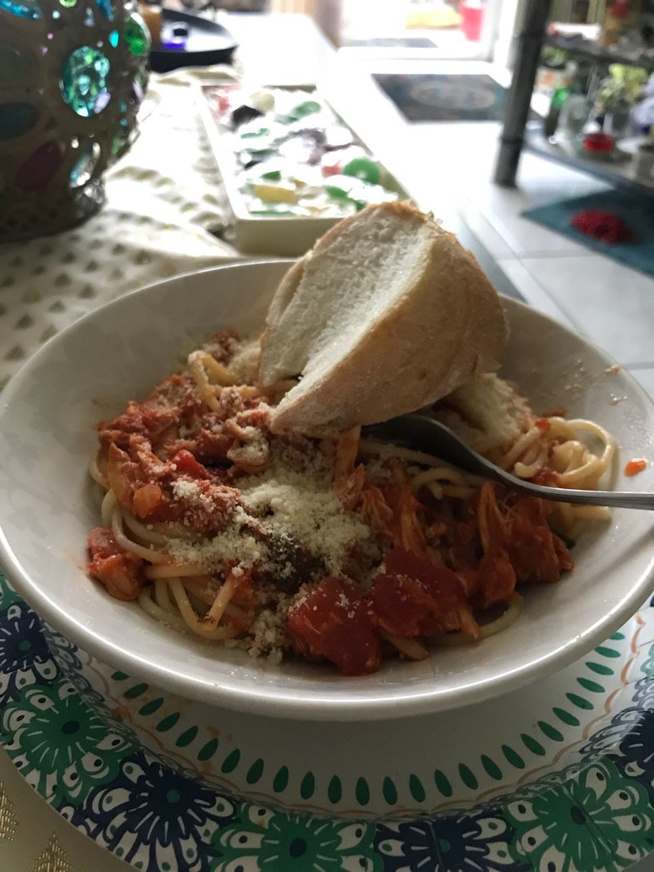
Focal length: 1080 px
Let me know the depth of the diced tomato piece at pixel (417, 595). 30.4 centimeters
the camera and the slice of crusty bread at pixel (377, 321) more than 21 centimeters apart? yes
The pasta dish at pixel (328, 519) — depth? 31.5 centimeters
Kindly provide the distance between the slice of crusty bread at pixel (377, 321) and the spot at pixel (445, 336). 2.2 centimeters
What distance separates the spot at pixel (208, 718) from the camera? 28.8 centimeters
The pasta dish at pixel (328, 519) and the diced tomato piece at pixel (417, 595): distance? 3.4 centimeters
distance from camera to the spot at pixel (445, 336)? 32.6 centimeters
